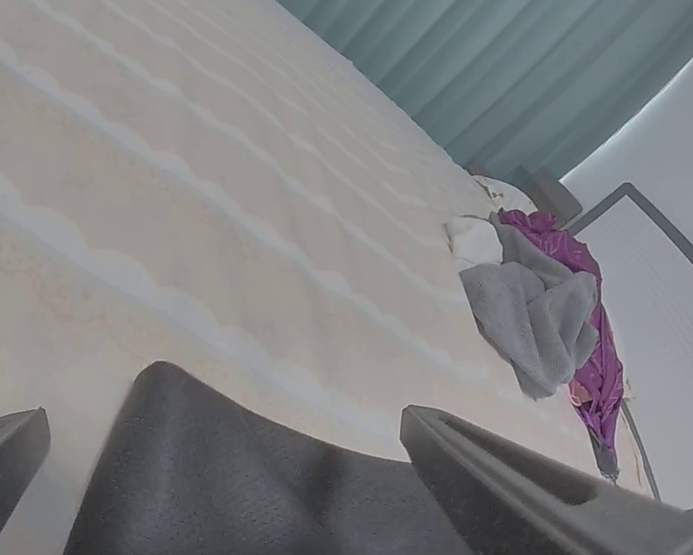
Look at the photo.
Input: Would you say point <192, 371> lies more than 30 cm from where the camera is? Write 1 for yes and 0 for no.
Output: 0
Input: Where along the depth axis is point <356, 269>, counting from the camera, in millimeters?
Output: 264
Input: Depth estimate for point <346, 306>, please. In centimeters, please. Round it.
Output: 23
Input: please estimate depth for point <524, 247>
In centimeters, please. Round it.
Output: 52
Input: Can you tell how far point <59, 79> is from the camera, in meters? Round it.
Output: 0.14
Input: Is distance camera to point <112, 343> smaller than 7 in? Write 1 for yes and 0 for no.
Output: 1
